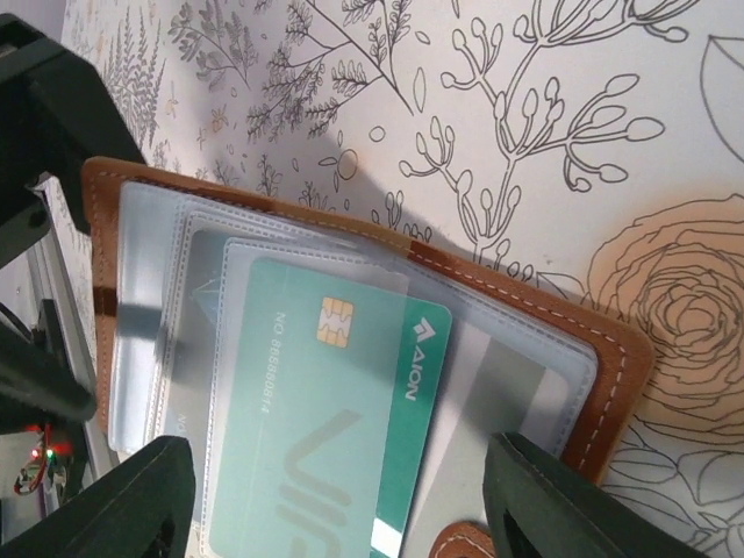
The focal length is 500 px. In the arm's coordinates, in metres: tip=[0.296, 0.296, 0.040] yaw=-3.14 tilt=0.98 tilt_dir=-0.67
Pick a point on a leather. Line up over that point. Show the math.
Leather: pixel (624, 353)
Going straight down, the gripper lands at: (420, 445)
Error right in the picture ≈ 0.039 m
Error up in the picture ≈ 0.021 m
Picture right, in the arm's axes = (cos(yaw), sin(yaw)) = (cos(-3.14), sin(-3.14)) = (-1.000, -0.002)
Picture up, in the arm's axes = (-sin(yaw), cos(yaw)) = (0.002, -1.000)
Move = error right × picture right + error up × picture up = 0.039 × (-1.000, -0.002) + 0.021 × (0.002, -1.000) = (-0.039, -0.021) m
Goal = tip + move = (0.296, 0.296) + (-0.039, -0.021) = (0.257, 0.275) m
Distance to move = √((-0.039)² + (-0.021)²) = 0.044 m
Lined up already (within 0.02 m)? 0.044 ≥ 0.02, so no
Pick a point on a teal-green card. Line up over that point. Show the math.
Teal-green card: pixel (341, 345)
Going straight down, the gripper lands at: (420, 445)
Error right in the picture ≈ -0.015 m
Error up in the picture ≈ 0.022 m
Picture right, in the arm's axes = (cos(yaw), sin(yaw)) = (cos(-3.14), sin(-3.14)) = (-1.000, -0.002)
Picture up, in the arm's axes = (-sin(yaw), cos(yaw)) = (0.002, -1.000)
Move = error right × picture right + error up × picture up = -0.015 × (-1.000, -0.002) + 0.022 × (0.002, -1.000) = (0.015, -0.022) m
Goal = tip + move = (0.296, 0.296) + (0.015, -0.022) = (0.311, 0.274) m
Distance to move = √(0.015² + (-0.022)²) = 0.027 m
Lined up already (within 0.02 m)? 0.027 ≥ 0.02, so no
